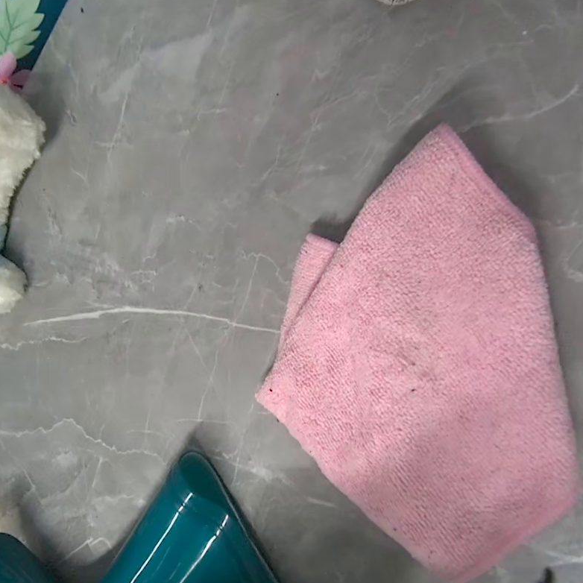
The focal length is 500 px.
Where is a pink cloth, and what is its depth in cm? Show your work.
Location: (413, 388)
Edges: (322, 471), (545, 283)
Span in pixels = sqrt((545 - 322)**2 + (471 - 283)**2) = 292 px
Real span ~ 14.4 cm
Distance from the camera = focal length * real span / span in pixels = 500 * 14.4 / 292 = 24.7 cm
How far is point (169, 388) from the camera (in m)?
0.391
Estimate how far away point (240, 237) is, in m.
0.345
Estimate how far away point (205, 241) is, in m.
0.363
